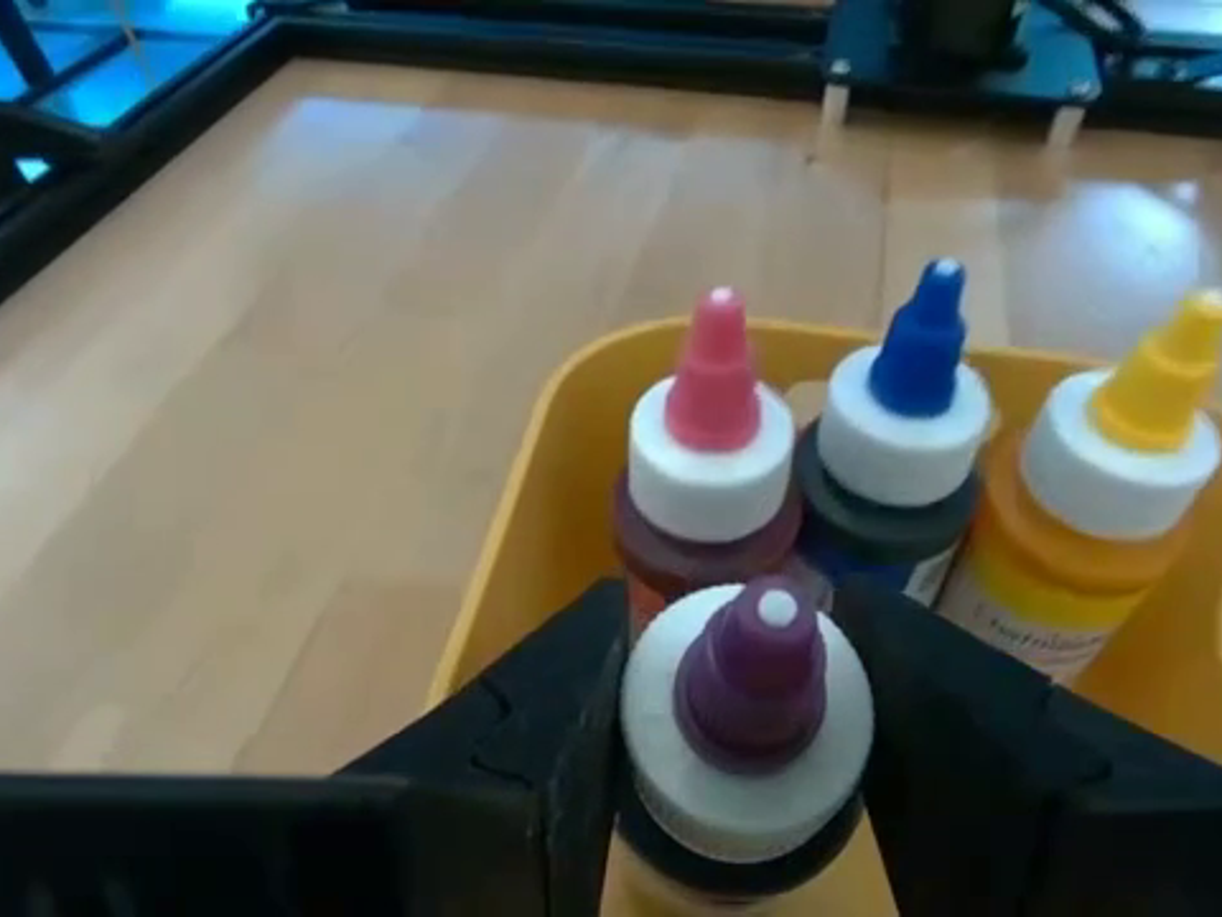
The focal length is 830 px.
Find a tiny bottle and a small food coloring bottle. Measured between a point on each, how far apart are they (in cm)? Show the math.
Tiny bottle: pixel (706, 500), depth ~ 12.5 cm
Small food coloring bottle: pixel (1095, 482), depth ~ 13.0 cm
Difference in the image plane ~ 6.2 cm
Depth difference = 13.0 - 12.5 = 0.5 cm
Distance = sqrt(difference in the image plane**2 + depth difference**2) = sqrt(6.2**2 + 0.5**2) = 6.2 cm
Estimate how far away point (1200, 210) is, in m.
0.346
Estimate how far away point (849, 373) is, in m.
0.139
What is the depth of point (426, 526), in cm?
24.9
